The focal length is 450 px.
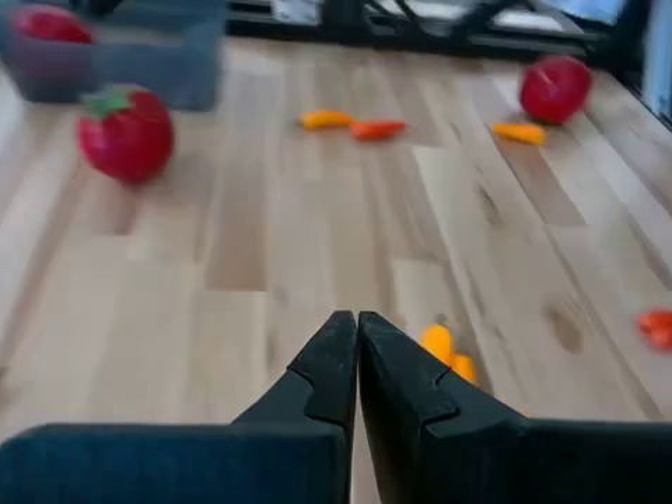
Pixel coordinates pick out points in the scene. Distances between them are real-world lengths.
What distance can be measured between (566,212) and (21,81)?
0.478 metres

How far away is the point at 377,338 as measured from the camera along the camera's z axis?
3.46 inches

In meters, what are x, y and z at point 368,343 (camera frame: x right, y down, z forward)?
(0.006, 0.017, 0.086)

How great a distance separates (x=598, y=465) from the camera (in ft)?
0.119

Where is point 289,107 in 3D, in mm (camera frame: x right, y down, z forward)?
(-46, -142, 442)

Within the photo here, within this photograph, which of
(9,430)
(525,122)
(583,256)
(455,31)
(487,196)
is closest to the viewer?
(9,430)

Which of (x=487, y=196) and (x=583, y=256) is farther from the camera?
(x=487, y=196)

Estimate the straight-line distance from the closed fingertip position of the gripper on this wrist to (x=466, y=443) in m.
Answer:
0.063

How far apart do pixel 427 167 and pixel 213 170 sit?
185mm

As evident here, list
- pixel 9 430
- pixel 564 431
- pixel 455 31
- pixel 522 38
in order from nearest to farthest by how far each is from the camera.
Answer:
1. pixel 564 431
2. pixel 9 430
3. pixel 455 31
4. pixel 522 38

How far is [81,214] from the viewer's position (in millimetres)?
308

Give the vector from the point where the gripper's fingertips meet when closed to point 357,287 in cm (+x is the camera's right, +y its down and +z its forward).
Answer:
(0.8, 0.4, 19.1)

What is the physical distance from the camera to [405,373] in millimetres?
73

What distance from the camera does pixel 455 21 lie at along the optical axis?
1.852ft

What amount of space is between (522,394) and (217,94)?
36.0cm

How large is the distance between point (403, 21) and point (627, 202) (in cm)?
33.8

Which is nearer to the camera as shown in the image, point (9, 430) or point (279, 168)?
point (9, 430)

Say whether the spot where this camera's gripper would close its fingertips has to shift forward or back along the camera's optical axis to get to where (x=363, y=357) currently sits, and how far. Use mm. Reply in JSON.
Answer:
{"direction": "back", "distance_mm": 24}

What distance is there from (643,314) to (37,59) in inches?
19.84

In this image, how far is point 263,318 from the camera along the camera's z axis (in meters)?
0.274

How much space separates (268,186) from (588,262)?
25.3 centimetres

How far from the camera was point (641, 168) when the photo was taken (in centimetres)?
45.6

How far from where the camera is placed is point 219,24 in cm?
38.9

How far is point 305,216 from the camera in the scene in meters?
0.341

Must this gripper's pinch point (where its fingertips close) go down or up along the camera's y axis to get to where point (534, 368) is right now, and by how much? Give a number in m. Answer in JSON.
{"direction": "down", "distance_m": 0.051}

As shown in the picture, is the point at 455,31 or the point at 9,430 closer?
the point at 9,430

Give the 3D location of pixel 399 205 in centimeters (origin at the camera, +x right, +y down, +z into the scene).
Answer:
(5.0, -3.7, 36.6)
